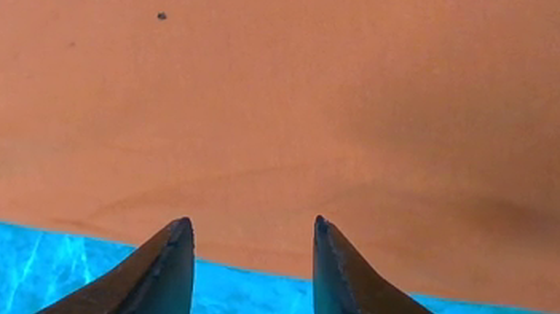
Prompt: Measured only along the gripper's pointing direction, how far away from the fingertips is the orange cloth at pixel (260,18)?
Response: 0.074 m

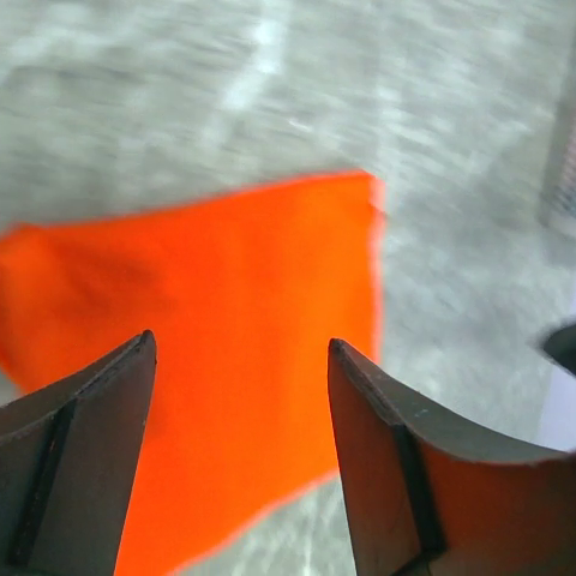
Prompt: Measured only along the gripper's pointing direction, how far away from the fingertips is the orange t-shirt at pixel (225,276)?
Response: 0.089 m

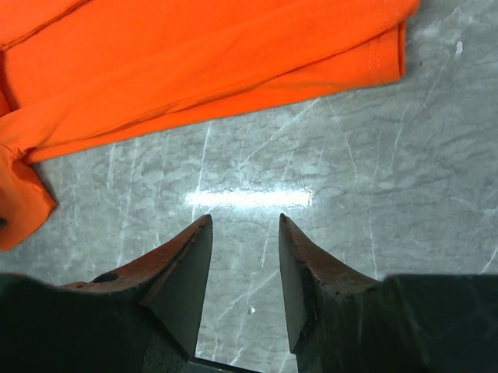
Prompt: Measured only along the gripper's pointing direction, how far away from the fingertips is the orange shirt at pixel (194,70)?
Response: 0.148 m

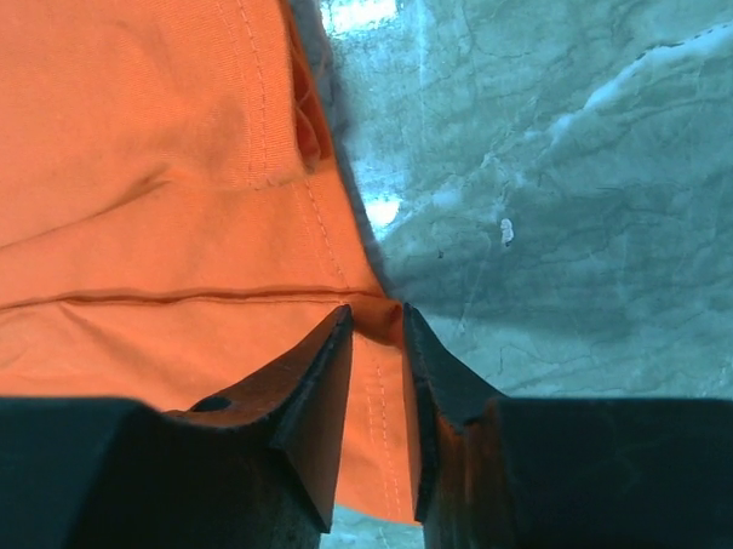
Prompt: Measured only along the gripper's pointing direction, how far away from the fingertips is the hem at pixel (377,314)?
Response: 0.005 m

